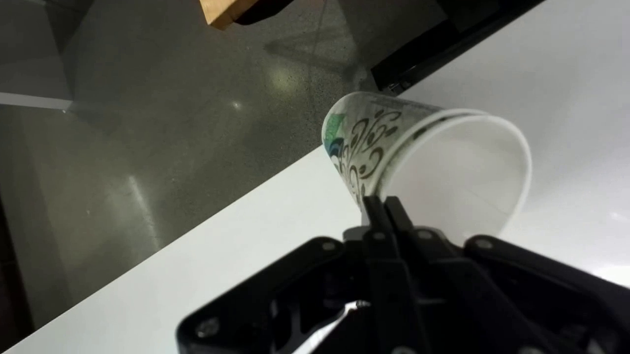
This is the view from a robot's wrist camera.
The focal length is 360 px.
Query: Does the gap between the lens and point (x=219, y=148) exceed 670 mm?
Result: yes
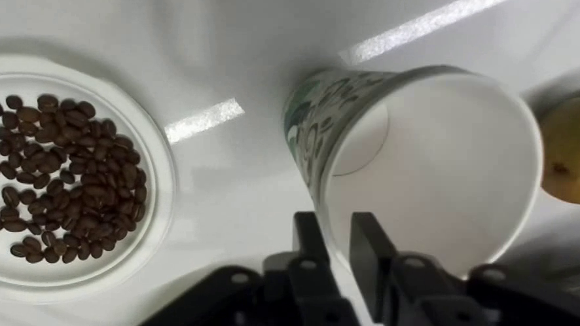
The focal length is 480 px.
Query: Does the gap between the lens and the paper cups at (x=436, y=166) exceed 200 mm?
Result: yes
